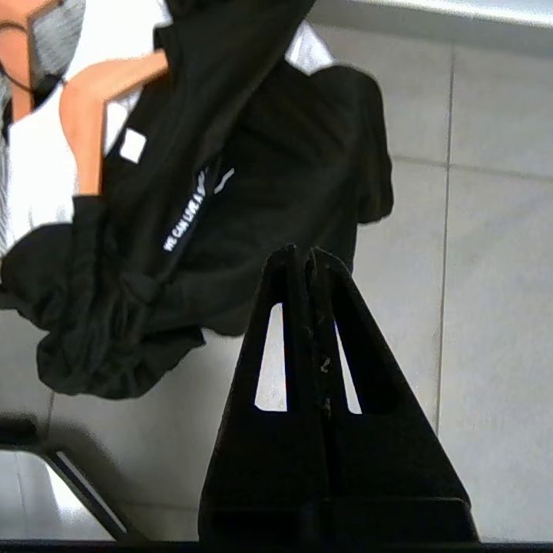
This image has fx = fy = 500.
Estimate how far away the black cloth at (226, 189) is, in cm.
48.3
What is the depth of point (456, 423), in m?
0.79
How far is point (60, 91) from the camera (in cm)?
48.1
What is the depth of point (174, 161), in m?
0.46
